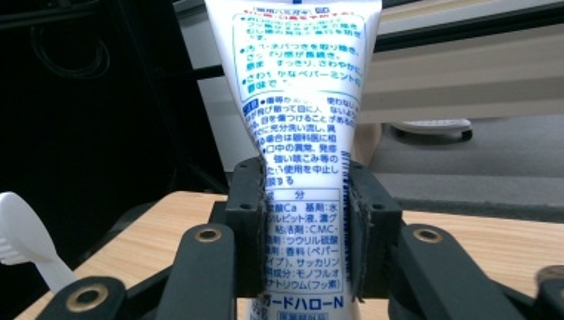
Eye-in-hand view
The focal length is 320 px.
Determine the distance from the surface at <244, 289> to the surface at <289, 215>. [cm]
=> 2.2 cm
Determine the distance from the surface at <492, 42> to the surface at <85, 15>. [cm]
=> 141.9 cm
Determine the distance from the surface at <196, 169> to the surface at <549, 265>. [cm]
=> 133.7 cm
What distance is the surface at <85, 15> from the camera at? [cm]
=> 117.4 cm
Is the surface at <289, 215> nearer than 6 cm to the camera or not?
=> No
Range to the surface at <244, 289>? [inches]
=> 3.1 in
